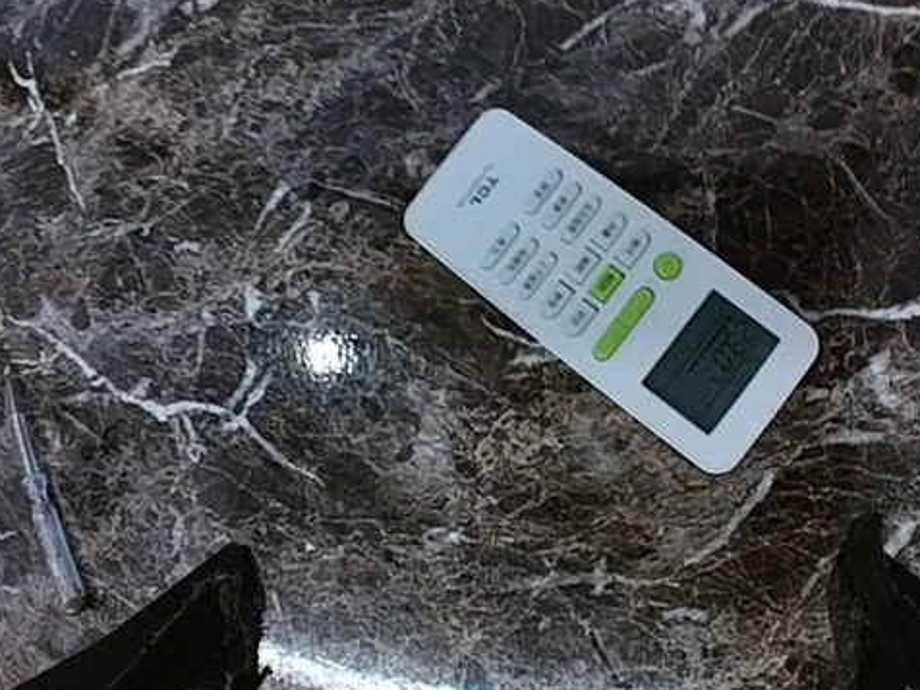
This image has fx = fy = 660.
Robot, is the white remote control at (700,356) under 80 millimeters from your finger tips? No
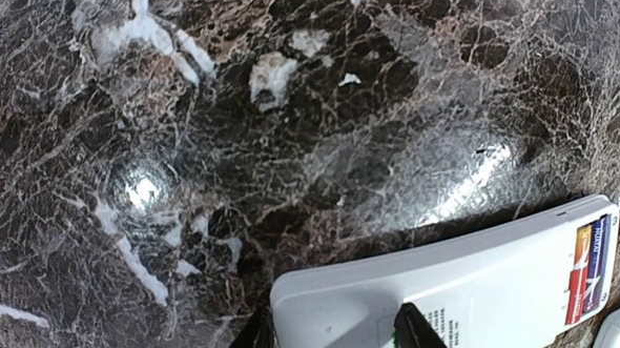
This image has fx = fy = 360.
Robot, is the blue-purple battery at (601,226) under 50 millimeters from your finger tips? No
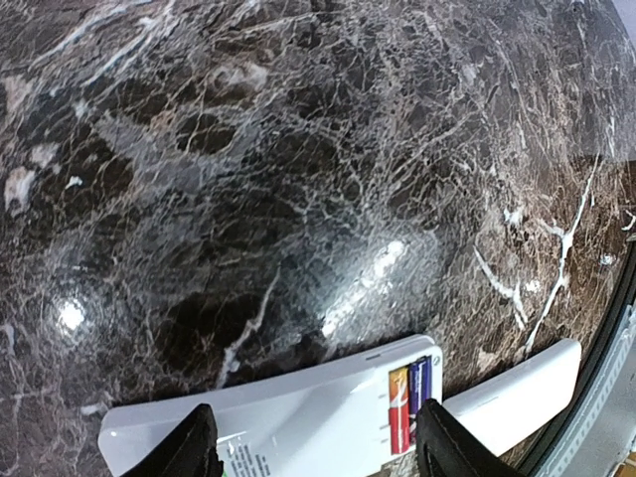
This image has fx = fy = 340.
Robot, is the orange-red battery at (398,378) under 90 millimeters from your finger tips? Yes
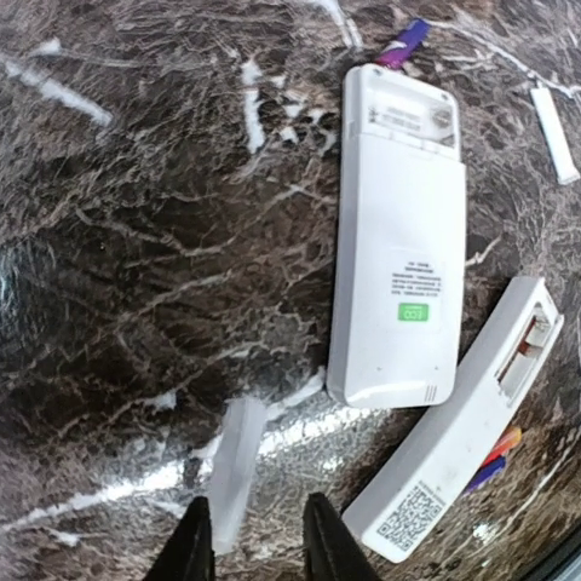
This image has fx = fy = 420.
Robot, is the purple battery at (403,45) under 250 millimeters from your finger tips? Yes
